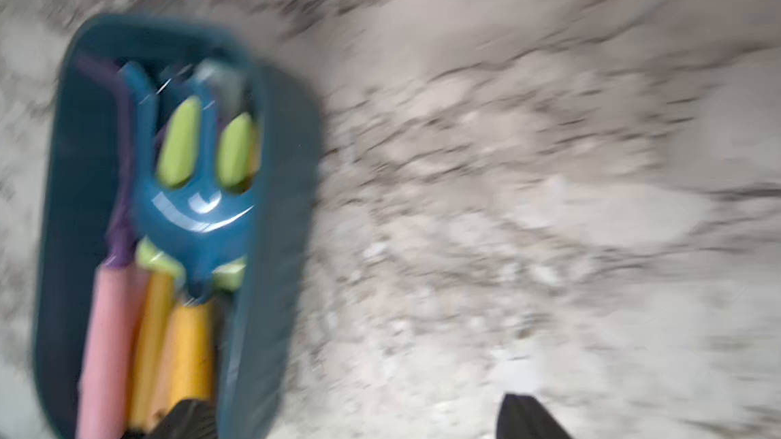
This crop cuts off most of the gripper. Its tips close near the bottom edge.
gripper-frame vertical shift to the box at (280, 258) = down: 47 mm
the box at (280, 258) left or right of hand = left
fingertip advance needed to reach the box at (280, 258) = 117 mm
